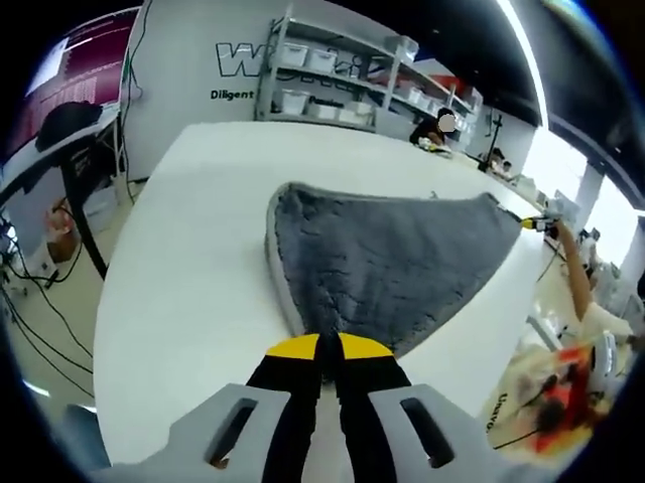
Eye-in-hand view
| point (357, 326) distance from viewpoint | 125 millimeters. |
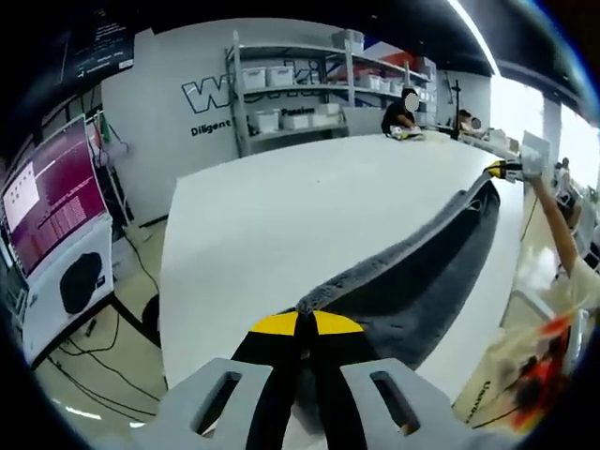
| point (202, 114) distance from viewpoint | 2008 millimeters. |
